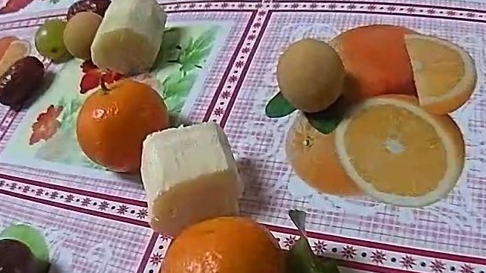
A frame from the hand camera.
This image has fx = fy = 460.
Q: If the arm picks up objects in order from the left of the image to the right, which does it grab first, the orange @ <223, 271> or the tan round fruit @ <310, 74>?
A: The orange
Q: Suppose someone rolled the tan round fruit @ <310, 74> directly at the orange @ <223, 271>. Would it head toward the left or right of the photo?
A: Left
